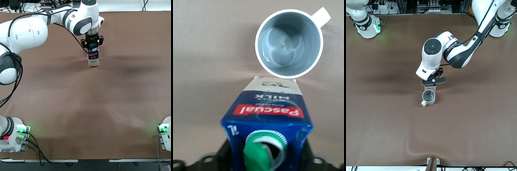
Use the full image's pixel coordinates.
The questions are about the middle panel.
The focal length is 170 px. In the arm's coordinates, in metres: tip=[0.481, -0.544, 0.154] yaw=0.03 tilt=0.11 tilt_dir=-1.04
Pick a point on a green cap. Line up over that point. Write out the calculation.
Green cap: at (257, 159)
Where the gripper would land: (267, 150)
Offset right in the picture ≈ -0.005 m
Offset up in the picture ≈ 0.024 m (measured in the arm's xy plane; from this camera angle, the point appears below the landing spot)
Picture right, in the arm's axes = (cos(yaw), sin(yaw)) = (cos(0.03), sin(0.03)) = (1.000, 0.030)
Picture up, in the arm's axes = (-sin(yaw), cos(yaw)) = (-0.030, 1.000)
Move = offset right × picture right + offset up × picture up = -0.005 × (1.000, 0.030) + 0.024 × (-0.030, 1.000) = (-0.006, 0.024) m
Goal = tip + move = (0.481, -0.544) + (-0.006, 0.024) = (0.475, -0.520) m
Distance to move = √((-0.006)² + 0.024²) = 0.025 m
Lined up before moving (within 0.02 m)? 0.025 ≥ 0.02, so no
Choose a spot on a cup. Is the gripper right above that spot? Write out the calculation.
Cup: at (289, 43)
Where the gripper would land: (267, 150)
Offset right in the picture ≈ 0.039 m
Offset up in the picture ≈ 0.108 m
Picture right, in the arm's axes = (cos(yaw), sin(yaw)) = (cos(0.03), sin(0.03)) = (1.000, 0.030)
Picture up, in the arm's axes = (-sin(yaw), cos(yaw)) = (-0.030, 1.000)
Move = offset right × picture right + offset up × picture up = 0.039 × (1.000, 0.030) + 0.108 × (-0.030, 1.000) = (0.036, 0.109) m
Goal = tip + move = (0.481, -0.544) + (0.036, 0.109) = (0.517, -0.435) m
Distance to move = √(0.036² + 0.109²) = 0.115 m
Lined up (within 0.02 m)? 0.115 ≥ 0.02, so no
